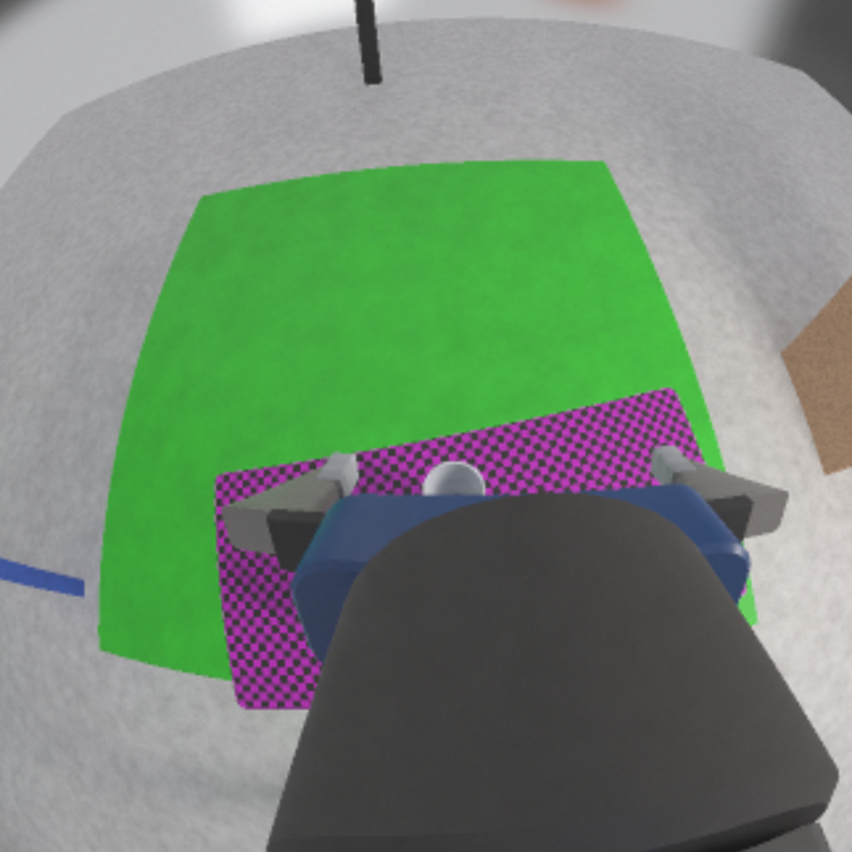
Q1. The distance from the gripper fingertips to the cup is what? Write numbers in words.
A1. thirty-eight centimetres

